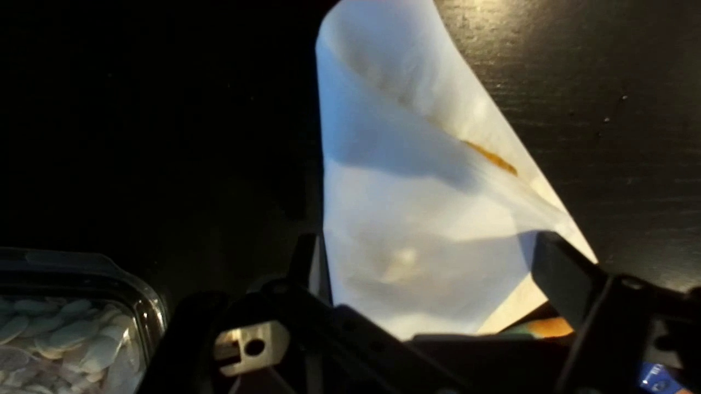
- the pastry @ (491,159) to pixel (663,245) dist: 11.5 cm
- d(pixel (224,267), pixel (679,177)): 21.4 cm
- the pastry @ (491,159) depth from viewpoint: 15.6 cm
- pixel (134,305) depth estimate: 18.5 cm
- distance camera to pixel (679,177): 18.6 cm
- point-to-point distance pixel (423,303)–pixel (286,216): 7.1 cm
- sensor-to-pixel (643,69) distance: 16.5 cm
